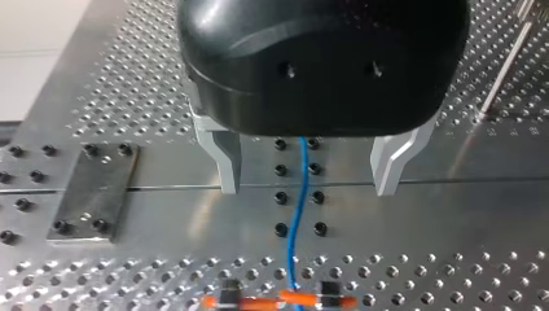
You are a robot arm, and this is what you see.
est. distance the flat metal plate seen at [93, 191] to point [488, 166]: 33.6 centimeters.
point [144, 296] distance to camera: 27.5 centimeters.
point [488, 166] depth: 34.2 centimeters.
point [286, 222] vs point [23, 144] farther: Point [23, 144].
sensor-to-flat metal plate seen at [93, 191] distance: 32.8 centimeters.
point [293, 158] depth value: 35.3 centimeters.
